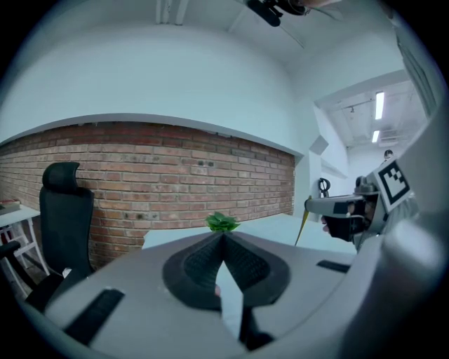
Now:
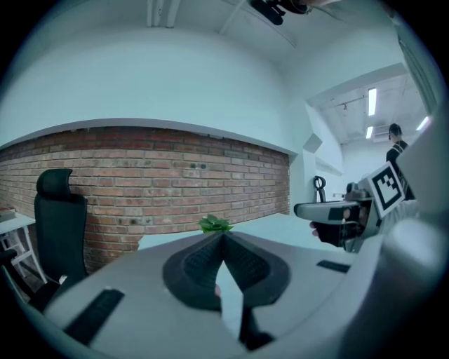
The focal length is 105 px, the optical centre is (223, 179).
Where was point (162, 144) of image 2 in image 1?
[171, 140]
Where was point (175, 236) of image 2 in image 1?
[178, 234]
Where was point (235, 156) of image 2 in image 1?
[242, 155]
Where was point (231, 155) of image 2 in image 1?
[239, 154]
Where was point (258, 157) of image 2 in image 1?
[265, 157]
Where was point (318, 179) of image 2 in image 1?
[323, 181]
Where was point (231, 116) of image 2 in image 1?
[240, 115]
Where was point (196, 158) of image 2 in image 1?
[204, 155]
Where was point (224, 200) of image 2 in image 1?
[230, 198]
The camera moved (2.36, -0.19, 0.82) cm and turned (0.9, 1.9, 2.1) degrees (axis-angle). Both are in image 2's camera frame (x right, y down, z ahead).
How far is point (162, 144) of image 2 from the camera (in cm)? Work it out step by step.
Match in image 1: (171, 140)
Lens distortion: too large to triangulate
Depth ≈ 59.2 cm
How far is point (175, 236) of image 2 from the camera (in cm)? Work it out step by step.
Match in image 1: (178, 234)
Lens distortion: too large to triangulate
Depth ≈ 55.6 cm
